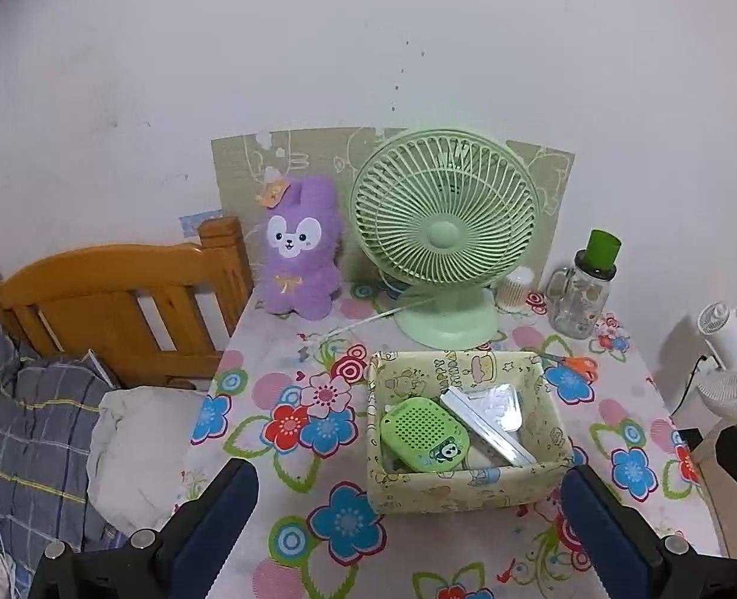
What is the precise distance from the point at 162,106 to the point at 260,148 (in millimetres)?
206

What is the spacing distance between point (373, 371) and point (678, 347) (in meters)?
0.916

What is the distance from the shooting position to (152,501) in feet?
1.313

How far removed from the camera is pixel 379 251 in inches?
17.60

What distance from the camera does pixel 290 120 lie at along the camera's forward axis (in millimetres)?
517

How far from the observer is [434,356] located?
397 mm

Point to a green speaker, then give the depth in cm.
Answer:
[424, 434], 34.7 cm

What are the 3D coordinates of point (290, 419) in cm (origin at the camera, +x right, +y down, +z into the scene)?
(-10.3, 15.1, 44.4)

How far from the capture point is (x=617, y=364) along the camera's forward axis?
0.501 m

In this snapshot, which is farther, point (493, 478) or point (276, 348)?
point (276, 348)

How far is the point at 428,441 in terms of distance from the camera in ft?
1.113

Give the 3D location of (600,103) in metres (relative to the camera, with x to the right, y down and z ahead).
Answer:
(0.358, -0.340, 0.445)

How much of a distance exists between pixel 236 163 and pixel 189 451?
17.57 inches

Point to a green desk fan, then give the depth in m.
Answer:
(444, 239), 0.386 m

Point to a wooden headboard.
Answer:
(123,293)

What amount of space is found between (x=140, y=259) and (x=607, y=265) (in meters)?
0.829

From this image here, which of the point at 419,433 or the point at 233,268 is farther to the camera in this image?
the point at 233,268

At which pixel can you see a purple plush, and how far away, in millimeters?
(299, 245), 549 millimeters

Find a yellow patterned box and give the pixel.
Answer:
(462,495)

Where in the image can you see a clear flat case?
(504,405)

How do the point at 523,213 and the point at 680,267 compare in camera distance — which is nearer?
the point at 523,213

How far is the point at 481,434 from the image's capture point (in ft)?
1.080

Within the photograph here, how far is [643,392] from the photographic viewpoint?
451 millimetres
